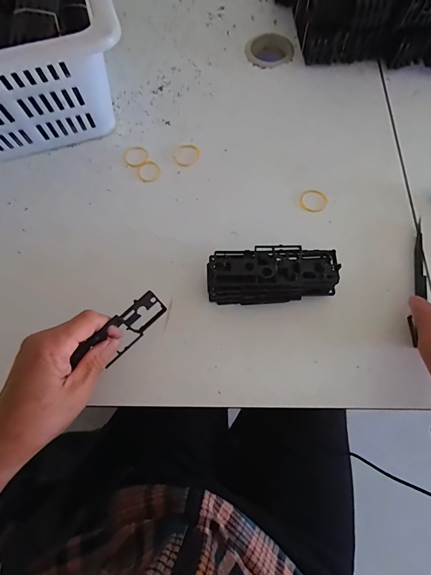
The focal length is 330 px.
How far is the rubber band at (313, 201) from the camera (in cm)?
38.9
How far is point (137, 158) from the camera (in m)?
0.416
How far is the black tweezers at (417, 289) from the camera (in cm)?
34.9
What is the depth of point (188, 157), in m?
0.418
